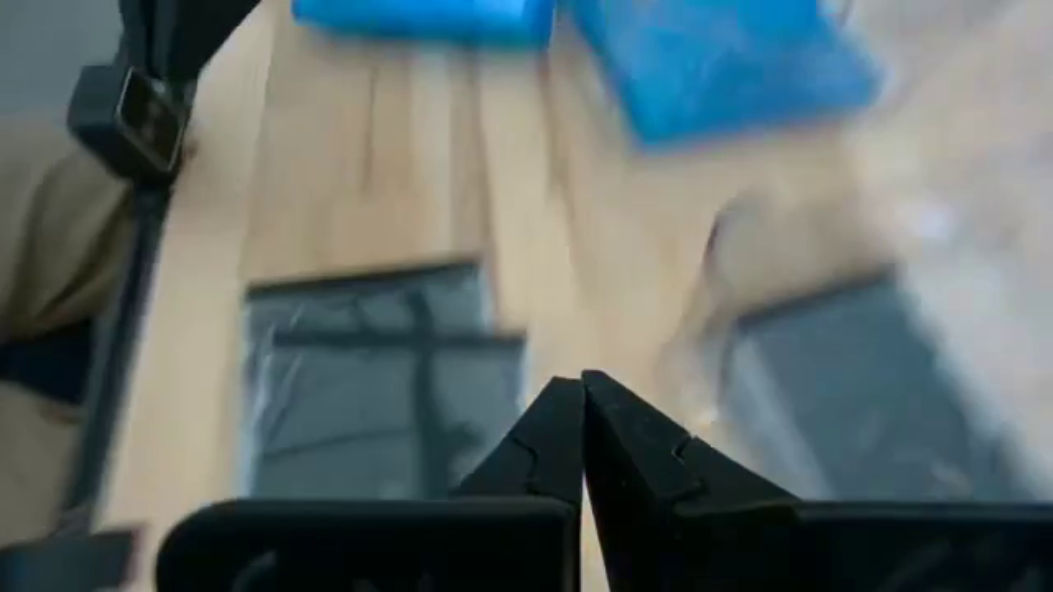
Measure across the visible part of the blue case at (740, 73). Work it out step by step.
Physical size ~ 18.4 cm
Edges: (607, 73), (876, 73)
Size in pixels = 876 - 607 = 269 px
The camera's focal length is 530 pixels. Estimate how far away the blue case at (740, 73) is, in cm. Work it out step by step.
Distance from the camera = focal length * physical size / size in pixels = 530 * 18.4 / 269 = 36.3 cm
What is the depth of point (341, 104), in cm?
34.3
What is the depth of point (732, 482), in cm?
6.2
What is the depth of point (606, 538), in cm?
8.5
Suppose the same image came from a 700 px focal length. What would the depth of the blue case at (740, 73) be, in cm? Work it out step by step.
Distance from the camera = focal length * physical size / size in pixels = 700 * 18.4 / 269 = 47.9 cm
